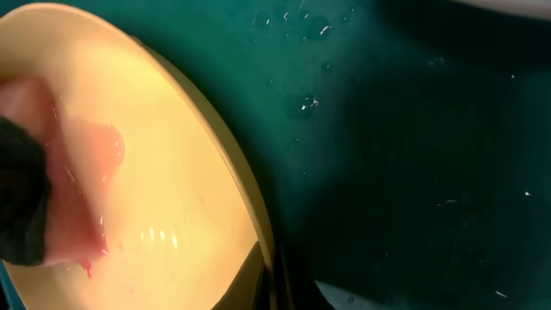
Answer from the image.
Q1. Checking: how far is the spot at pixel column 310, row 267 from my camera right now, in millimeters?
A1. 93 mm

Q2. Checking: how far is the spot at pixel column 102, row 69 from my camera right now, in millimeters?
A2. 117 mm

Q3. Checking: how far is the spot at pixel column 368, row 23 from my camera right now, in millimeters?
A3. 72 mm

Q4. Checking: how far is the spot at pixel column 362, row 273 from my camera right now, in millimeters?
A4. 86 mm

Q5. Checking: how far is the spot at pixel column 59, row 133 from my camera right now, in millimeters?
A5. 138 mm

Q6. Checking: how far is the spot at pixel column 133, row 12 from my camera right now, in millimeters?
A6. 105 mm

